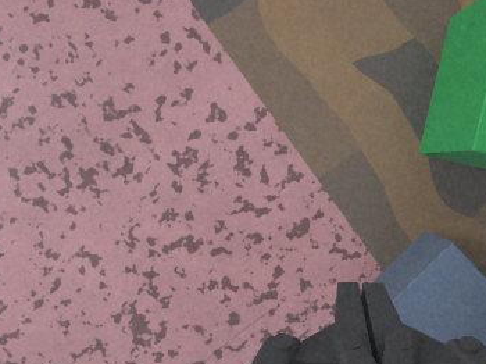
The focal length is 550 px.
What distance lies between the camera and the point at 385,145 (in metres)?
0.219

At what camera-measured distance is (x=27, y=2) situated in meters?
0.219

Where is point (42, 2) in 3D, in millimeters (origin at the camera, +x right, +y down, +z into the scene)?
(-73, -65, 219)

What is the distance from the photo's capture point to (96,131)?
0.722ft

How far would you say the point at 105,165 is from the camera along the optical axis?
221 mm

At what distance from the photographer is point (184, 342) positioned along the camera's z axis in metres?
0.223

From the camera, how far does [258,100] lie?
0.220m

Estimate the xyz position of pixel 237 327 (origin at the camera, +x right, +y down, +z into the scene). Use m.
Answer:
(-0.002, 0.060, 0.222)

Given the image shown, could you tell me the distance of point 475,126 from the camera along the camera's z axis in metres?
0.168

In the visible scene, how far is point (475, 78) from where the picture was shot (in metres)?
0.177

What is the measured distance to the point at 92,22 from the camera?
21.9cm

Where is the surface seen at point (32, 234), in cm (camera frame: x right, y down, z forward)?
(-8.1, 2.1, 22.1)
